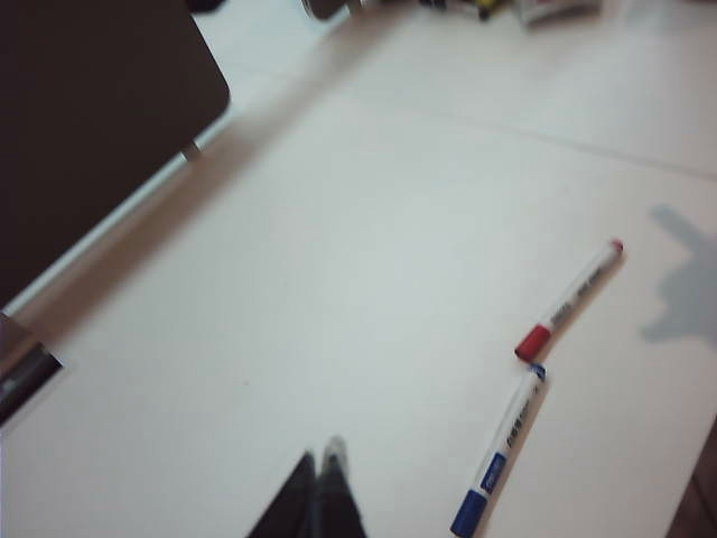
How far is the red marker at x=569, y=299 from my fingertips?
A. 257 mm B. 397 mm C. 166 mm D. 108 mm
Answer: B. 397 mm
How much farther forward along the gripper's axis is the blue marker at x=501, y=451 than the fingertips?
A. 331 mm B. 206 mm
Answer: B. 206 mm
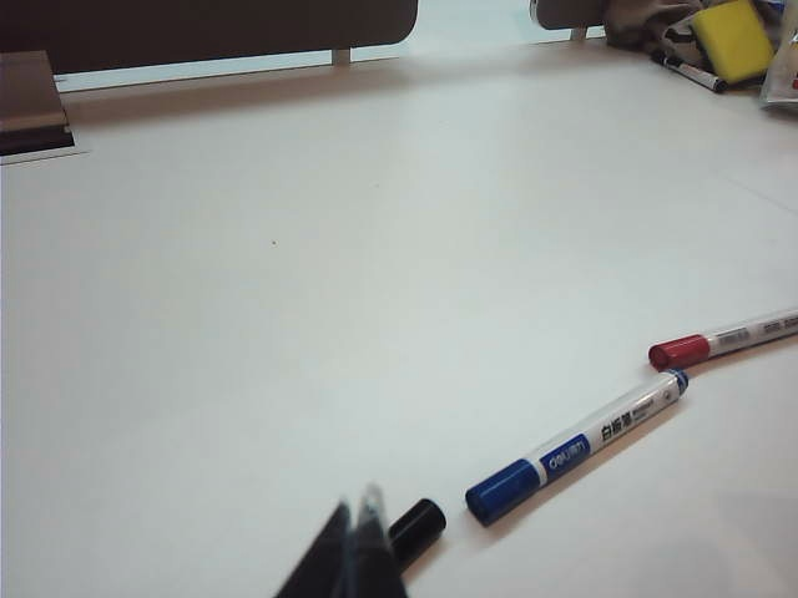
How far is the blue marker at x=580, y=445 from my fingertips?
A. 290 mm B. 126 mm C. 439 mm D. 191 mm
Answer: D. 191 mm
